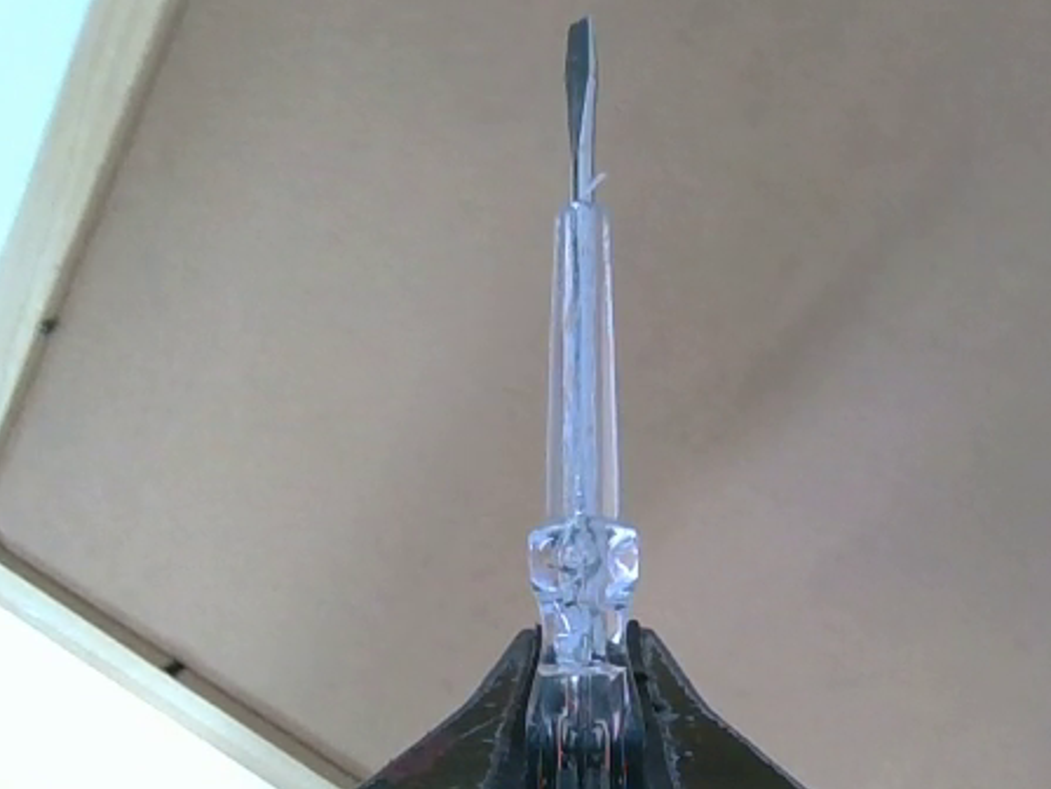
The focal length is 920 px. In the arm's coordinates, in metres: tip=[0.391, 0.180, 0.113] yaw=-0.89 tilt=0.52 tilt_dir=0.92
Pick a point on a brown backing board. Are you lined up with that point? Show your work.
Brown backing board: at (993, 240)
Where the gripper would land: (645, 476)
Offset right in the image: about 0.076 m
Offset up in the image: about 0.059 m
Image right, in the arm's axes = (cos(yaw), sin(yaw)) = (cos(-0.89), sin(-0.89)) = (0.629, -0.777)
Image up, in the arm's axes = (-sin(yaw), cos(yaw)) = (0.777, 0.629)
Move = offset right * image right + offset up * image up = 0.076 * (0.629, -0.777) + 0.059 * (0.777, 0.629) = (0.094, -0.022) m
New position = tip + move = (0.391, 0.180) + (0.094, -0.022) = (0.485, 0.158) m
Distance to move = sqrt(0.094^2 + (-0.022)^2) = 0.097 m
Lined up (within 0.02 m)? 0.097 >= 0.02, so no
